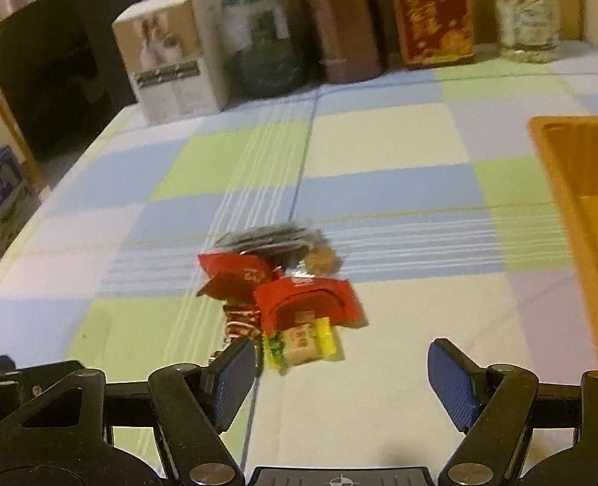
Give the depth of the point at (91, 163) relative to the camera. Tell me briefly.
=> Depth: 619 mm.
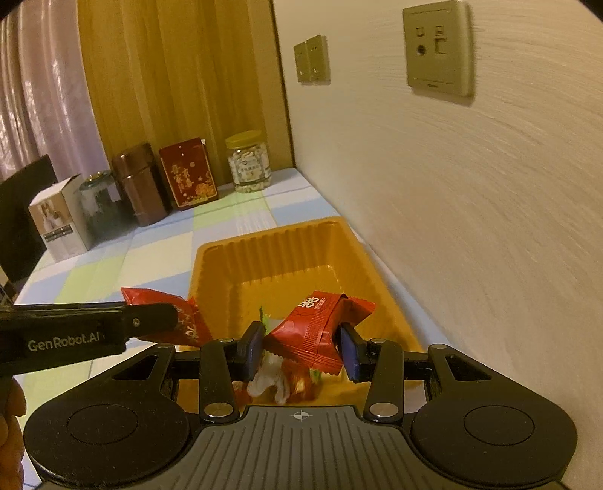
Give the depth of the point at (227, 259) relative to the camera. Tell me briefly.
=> Depth: 395 mm.
